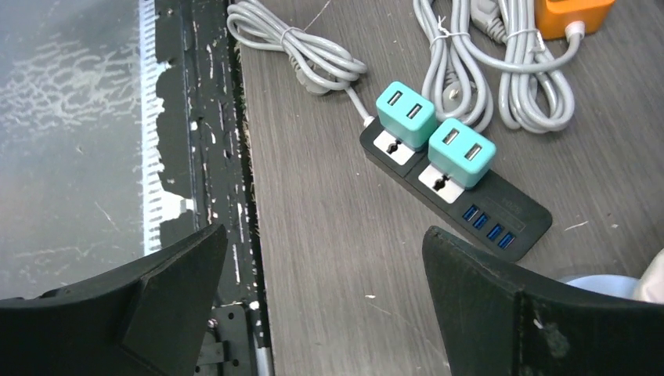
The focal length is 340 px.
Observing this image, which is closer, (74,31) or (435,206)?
(435,206)

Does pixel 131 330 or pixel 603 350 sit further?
pixel 131 330

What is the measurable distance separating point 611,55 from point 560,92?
0.232 feet

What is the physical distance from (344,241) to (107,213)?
0.284m

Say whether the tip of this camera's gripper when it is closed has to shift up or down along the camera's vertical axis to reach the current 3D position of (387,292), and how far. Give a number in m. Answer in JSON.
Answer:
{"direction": "down", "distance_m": 0.067}

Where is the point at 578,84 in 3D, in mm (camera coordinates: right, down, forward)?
(212, -91, 283)

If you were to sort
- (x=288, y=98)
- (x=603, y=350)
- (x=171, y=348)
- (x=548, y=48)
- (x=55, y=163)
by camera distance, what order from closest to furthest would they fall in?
(x=603, y=350) < (x=171, y=348) < (x=548, y=48) < (x=288, y=98) < (x=55, y=163)

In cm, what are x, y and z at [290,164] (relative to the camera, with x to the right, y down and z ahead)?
(-3.7, -2.8, 34.2)

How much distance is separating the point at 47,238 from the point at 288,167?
1.043 feet

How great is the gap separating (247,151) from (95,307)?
315 millimetres

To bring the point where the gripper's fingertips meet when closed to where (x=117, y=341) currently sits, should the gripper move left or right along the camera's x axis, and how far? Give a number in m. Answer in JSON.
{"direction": "left", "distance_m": 0.044}

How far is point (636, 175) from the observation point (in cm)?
25.5

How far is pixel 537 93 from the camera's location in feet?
0.954

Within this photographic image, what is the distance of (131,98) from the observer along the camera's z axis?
1.396 ft

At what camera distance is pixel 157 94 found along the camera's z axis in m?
0.414

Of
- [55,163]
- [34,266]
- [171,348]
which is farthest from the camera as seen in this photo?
[55,163]

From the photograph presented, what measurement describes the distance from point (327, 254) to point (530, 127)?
200 mm

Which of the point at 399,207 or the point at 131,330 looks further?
the point at 399,207

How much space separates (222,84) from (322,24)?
0.132 meters

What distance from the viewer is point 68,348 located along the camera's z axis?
2.42 inches

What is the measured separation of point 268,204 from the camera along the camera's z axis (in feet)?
1.111

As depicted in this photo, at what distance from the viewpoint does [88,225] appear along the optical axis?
39.2 centimetres

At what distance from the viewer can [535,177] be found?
275mm

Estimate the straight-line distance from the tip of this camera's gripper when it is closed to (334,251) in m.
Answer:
0.162

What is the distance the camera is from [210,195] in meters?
0.361

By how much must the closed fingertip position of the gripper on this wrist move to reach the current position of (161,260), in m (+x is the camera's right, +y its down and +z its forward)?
(-0.047, 0.002, -0.048)

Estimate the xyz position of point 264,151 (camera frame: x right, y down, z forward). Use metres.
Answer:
(-0.066, -0.042, 0.355)
